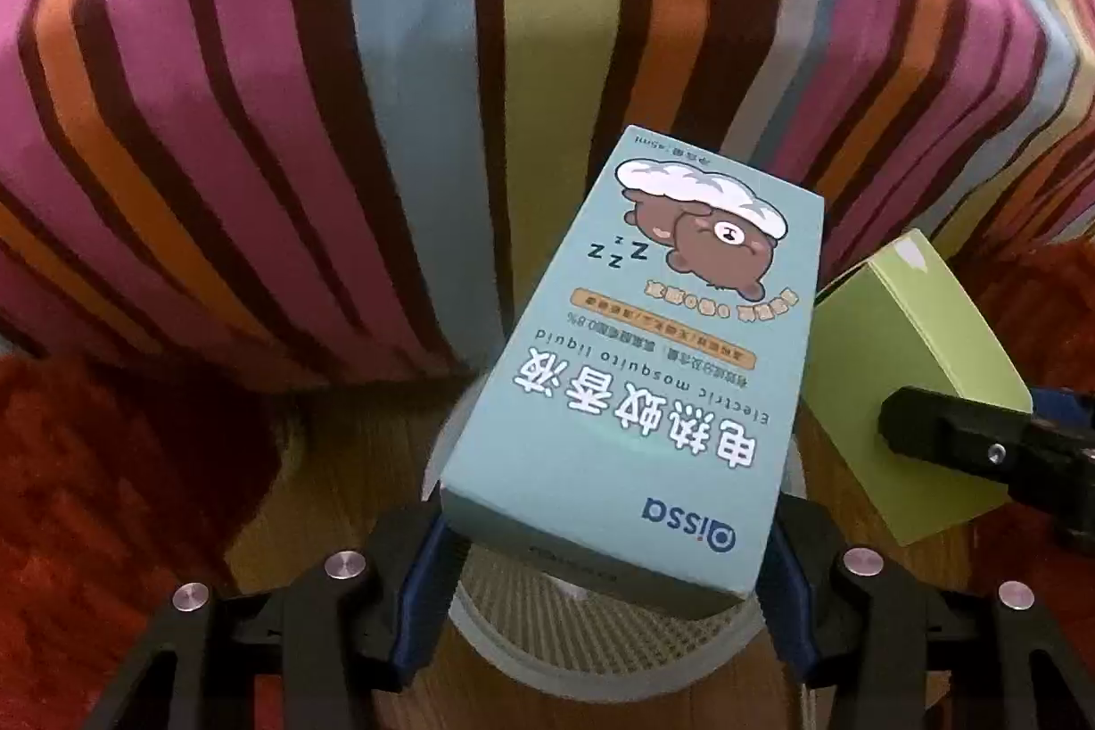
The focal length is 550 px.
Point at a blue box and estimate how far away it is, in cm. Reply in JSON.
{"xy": [620, 455], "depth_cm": 7.5}
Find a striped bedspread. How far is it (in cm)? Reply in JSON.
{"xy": [273, 56], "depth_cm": 10.7}
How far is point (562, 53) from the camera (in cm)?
13.5
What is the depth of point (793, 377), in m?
0.084
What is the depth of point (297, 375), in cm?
29.5
